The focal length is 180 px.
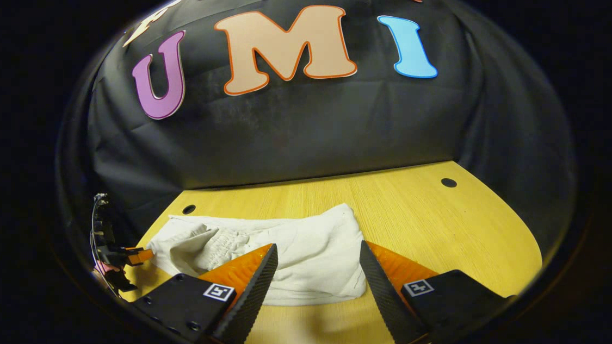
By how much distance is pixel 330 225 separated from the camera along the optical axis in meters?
0.32

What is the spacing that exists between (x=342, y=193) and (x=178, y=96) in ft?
1.84

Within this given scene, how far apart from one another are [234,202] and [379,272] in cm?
47.4

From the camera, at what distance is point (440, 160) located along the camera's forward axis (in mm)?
508

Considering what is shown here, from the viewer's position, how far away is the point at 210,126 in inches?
16.47

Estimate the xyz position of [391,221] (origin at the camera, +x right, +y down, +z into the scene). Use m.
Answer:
(0.190, 0.125, 0.340)

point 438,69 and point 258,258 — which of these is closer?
point 258,258

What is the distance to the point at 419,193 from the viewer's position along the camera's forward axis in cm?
40.9

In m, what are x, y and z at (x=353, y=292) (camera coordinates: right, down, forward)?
(0.068, 0.207, 0.196)

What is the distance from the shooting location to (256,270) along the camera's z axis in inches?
3.92

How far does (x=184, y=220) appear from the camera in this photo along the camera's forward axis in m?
0.40

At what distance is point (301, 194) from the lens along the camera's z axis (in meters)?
0.49

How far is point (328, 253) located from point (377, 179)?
32.8 centimetres

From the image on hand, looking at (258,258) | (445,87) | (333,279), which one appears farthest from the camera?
(445,87)

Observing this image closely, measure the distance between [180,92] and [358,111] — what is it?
496mm

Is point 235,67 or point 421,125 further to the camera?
point 421,125

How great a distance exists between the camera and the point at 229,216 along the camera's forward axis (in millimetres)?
424

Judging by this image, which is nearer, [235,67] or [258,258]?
[258,258]

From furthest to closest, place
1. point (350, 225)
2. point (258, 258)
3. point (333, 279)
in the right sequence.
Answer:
point (350, 225)
point (333, 279)
point (258, 258)

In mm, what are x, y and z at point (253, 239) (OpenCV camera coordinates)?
(-112, 160, 332)

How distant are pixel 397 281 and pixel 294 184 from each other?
0.48 metres

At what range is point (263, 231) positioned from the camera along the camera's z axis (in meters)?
0.35
